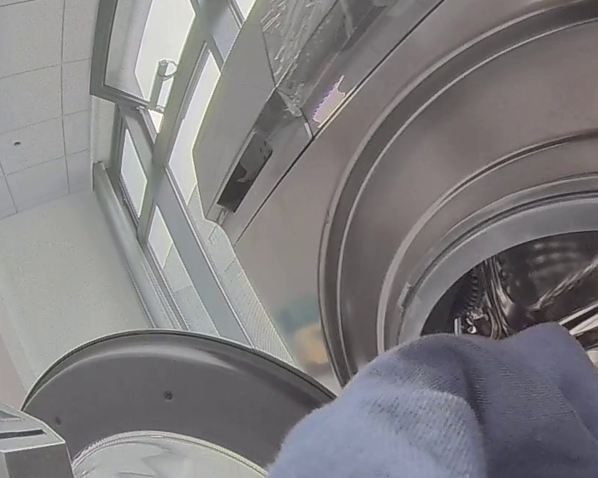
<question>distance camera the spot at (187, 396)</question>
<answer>Roughly 30.4 cm.</answer>
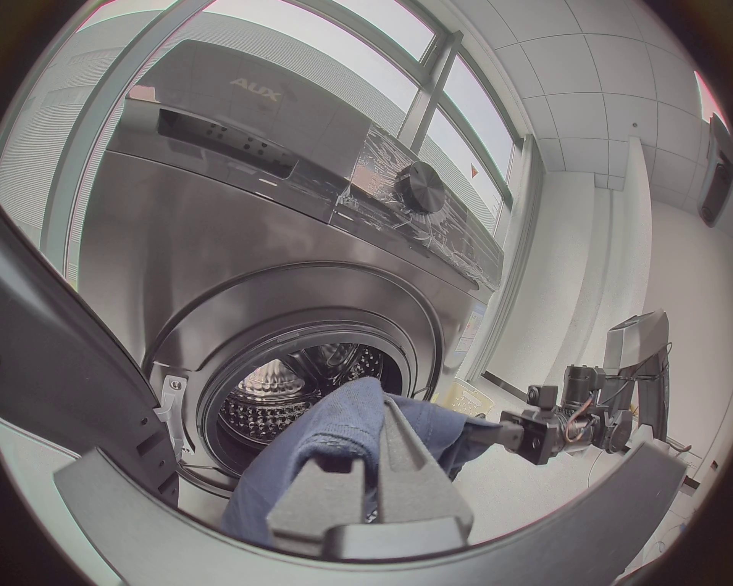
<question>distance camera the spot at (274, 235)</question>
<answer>Roughly 14.7 cm.</answer>
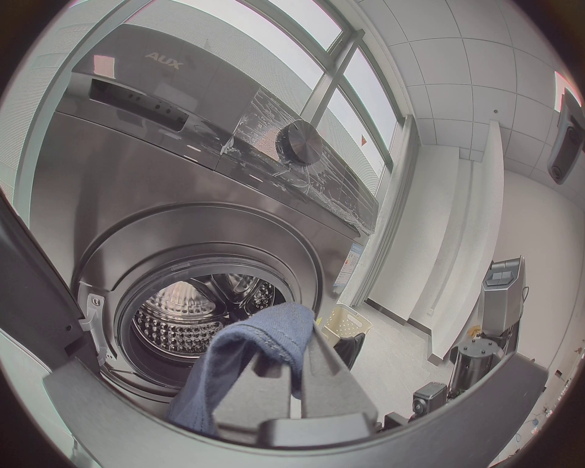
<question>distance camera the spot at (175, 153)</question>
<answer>Roughly 11.7 cm.</answer>
